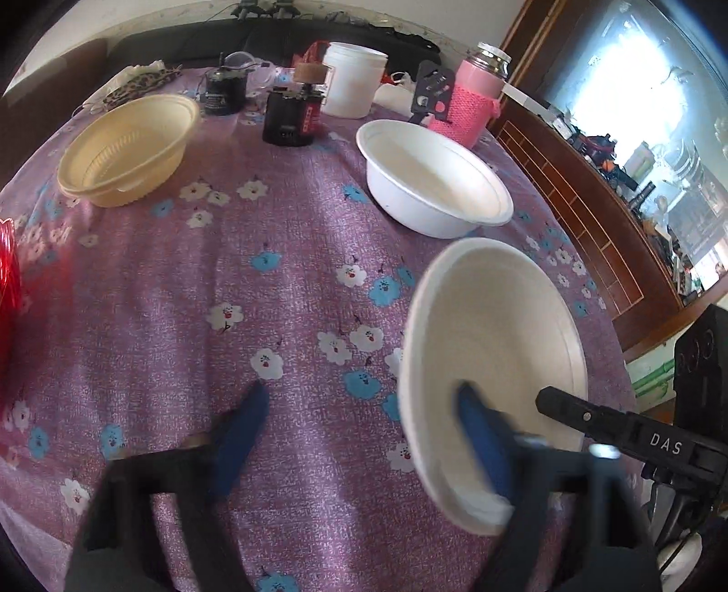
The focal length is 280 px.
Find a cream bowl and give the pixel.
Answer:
(128,146)

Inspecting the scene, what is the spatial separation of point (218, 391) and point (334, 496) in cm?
7.9

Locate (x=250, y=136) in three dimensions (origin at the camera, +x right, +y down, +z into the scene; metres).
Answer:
(-0.120, -0.183, 0.241)

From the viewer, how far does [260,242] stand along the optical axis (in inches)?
7.08

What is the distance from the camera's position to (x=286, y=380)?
0.460ft

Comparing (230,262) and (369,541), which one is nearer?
(369,541)

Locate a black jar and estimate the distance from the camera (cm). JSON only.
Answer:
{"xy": [291, 116], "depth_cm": 21.7}

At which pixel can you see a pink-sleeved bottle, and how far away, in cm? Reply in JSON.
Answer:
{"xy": [473, 98], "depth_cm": 27.6}

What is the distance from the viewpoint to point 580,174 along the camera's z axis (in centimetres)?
65.3

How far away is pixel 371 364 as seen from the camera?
160 millimetres

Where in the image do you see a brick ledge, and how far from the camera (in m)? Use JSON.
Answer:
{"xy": [592, 219], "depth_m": 0.654}

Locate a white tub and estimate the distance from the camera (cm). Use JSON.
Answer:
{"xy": [353, 78], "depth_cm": 26.9}

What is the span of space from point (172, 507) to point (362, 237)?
21.3cm

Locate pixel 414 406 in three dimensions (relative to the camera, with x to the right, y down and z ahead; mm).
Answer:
(15, 28, 75)

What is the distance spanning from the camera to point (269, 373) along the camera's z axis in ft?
0.46

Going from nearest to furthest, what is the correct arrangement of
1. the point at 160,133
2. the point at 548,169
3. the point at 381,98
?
the point at 160,133 → the point at 381,98 → the point at 548,169

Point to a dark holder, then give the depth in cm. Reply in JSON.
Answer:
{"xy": [430, 91], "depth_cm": 26.8}

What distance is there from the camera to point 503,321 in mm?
173

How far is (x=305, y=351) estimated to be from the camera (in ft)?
0.50

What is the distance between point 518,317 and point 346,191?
0.561ft

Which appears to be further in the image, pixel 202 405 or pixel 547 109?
pixel 547 109

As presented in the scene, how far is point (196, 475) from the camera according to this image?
0.06 metres

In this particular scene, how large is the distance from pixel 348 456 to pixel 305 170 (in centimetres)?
23.0
